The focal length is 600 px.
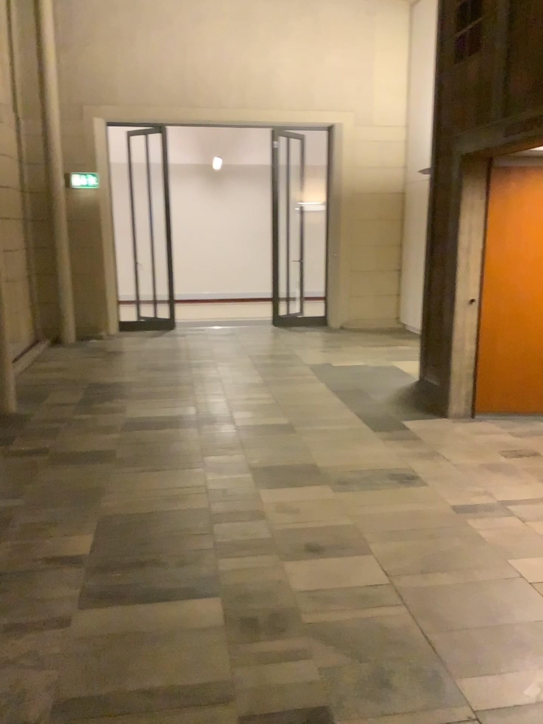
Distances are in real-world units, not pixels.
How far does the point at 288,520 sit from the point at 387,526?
53cm

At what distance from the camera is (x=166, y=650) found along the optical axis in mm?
2230

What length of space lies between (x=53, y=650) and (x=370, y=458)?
2475mm

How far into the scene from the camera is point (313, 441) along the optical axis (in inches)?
177

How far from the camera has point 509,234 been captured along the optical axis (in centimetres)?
467

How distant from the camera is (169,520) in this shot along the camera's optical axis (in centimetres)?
324

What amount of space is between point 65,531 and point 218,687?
1393mm

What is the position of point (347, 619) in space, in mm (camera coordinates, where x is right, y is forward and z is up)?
(310, 2416, -1062)

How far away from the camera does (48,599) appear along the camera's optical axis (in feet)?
8.32

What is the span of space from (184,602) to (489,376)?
11.0 feet

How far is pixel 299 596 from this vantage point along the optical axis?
8.42 feet

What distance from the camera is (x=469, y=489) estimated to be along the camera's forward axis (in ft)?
12.0

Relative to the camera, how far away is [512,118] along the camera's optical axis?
4.05m

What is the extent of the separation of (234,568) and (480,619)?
1074 mm

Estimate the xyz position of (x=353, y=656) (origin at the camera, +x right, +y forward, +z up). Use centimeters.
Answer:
(30, 220, -110)

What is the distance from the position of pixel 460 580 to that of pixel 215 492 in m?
1.50

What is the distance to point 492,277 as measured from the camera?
4793mm

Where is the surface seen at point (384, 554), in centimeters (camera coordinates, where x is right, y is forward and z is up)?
(55, 291, -97)
